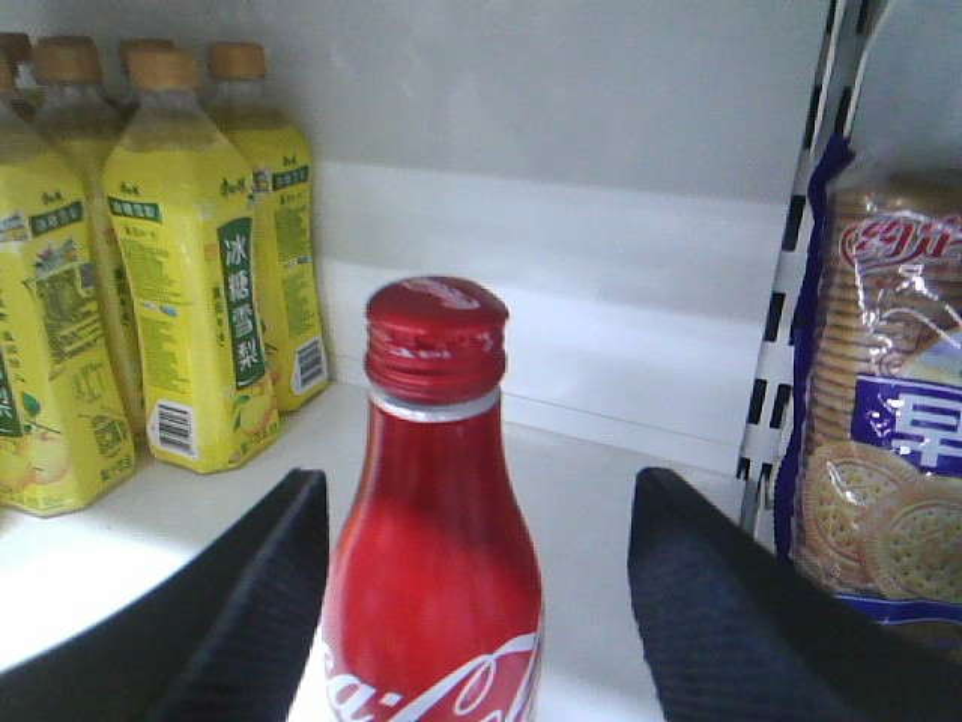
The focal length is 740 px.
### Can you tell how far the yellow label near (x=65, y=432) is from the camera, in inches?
13.8 inches

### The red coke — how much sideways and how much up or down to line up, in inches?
Left 0.4 inches / down 1.3 inches

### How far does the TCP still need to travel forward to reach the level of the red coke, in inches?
0.8 inches

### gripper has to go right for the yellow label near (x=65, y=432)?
Nope

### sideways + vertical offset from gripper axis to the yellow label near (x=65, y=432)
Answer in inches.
Left 7.7 inches / down 3.8 inches

